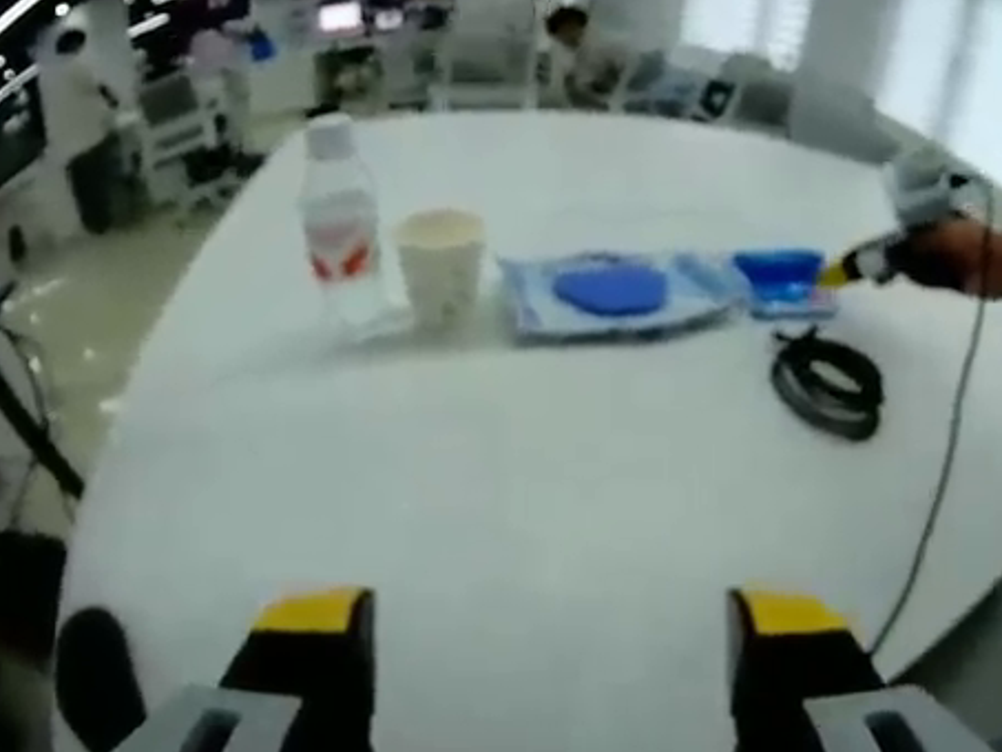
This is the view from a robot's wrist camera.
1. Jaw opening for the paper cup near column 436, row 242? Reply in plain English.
Probably around 5.9 centimeters.
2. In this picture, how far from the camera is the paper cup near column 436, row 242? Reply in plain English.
The camera is 32.0 centimeters from the paper cup near column 436, row 242.
